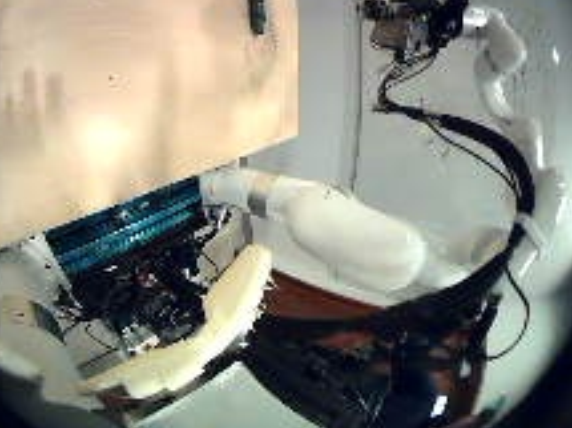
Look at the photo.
[request] Quick one: depth of point [312, 30]? Use centimeters.
[reply] Roughly 83.0 centimetres from the viewpoint.
[request] Quick one: depth of point [203, 38]? Use centimeters.
[reply] Roughly 24.2 centimetres from the viewpoint.
[request] Quick one: depth of point [272, 107]? Use centimeters.
[reply] Roughly 51.3 centimetres from the viewpoint.
[request] Quick one: depth of point [240, 94]? Use centimeters.
[reply] Roughly 38.3 centimetres from the viewpoint.
[request] Quick one: depth of point [304, 152]? Use centimeters.
[reply] Roughly 127.4 centimetres from the viewpoint.
[request] Quick one: depth of point [357, 211]? Use centimeters.
[reply] Roughly 28.7 centimetres from the viewpoint.
[request] Point [222, 216] — depth? Use centimeters.
[reply] Maybe 48.0 centimetres.
[request] Now find how far point [203, 38] is from point [240, 94]. Use centimeters.
[reply] The distance is about 15.3 centimetres.
